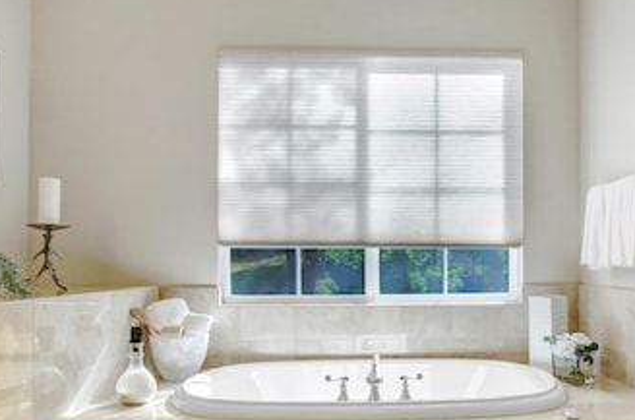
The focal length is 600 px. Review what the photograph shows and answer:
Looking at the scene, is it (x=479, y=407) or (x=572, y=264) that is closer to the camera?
(x=479, y=407)

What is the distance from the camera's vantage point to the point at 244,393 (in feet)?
9.27

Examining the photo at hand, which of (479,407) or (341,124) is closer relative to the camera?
(479,407)

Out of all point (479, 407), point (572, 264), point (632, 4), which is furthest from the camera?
point (572, 264)

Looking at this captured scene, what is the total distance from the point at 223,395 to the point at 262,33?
1859 mm

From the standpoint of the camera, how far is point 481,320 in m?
3.05

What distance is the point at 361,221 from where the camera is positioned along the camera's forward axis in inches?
125

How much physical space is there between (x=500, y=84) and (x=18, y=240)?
2.61 meters

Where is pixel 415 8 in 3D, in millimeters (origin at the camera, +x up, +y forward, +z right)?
(1059, 3232, 531)

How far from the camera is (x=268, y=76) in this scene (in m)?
3.27

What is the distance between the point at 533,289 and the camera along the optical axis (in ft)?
10.1

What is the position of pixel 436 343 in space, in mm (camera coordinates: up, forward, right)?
(-707, 3064, 632)

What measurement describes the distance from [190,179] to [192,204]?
13cm

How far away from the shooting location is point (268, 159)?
324 centimetres

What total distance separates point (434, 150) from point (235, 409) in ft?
5.63

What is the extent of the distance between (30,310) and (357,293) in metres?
1.65

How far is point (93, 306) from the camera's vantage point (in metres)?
2.57

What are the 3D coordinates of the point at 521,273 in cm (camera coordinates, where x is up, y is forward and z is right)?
(-35, 312, 111)

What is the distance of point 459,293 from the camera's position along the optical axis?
3233 millimetres

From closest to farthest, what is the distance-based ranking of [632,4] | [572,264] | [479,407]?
[479,407] < [632,4] < [572,264]

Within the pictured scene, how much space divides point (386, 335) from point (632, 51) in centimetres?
179

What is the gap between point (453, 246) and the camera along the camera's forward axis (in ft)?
10.3

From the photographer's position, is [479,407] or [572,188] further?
[572,188]
